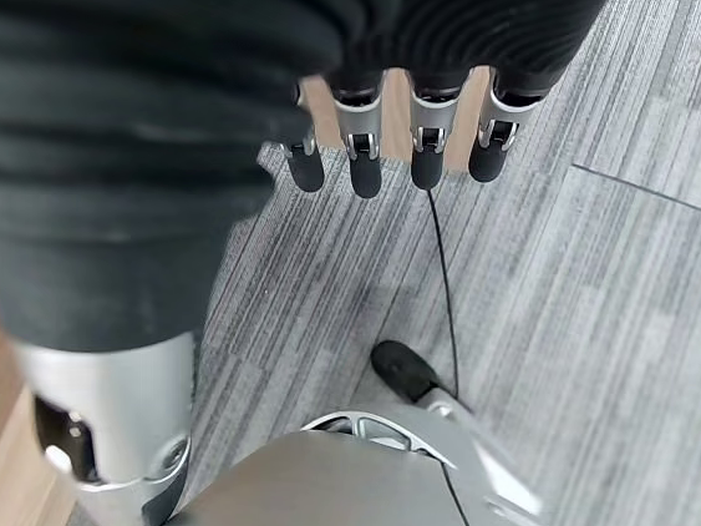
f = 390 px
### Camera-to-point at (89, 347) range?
The point at (89, 347) has a depth from the camera of 61 mm.

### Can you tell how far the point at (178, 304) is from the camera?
The camera depth at the point at (178, 304) is 68 mm.

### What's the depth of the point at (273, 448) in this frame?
In this image, the depth of the point at (273, 448) is roughly 153 mm.

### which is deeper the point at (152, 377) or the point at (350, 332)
When the point at (152, 377) and the point at (350, 332) are compared by camera distance, the farther is the point at (350, 332).

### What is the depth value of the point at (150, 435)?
The distance from the camera to the point at (150, 435) comes out to 75 mm.

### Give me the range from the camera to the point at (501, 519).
The point at (501, 519) lies at roughly 159 mm from the camera.

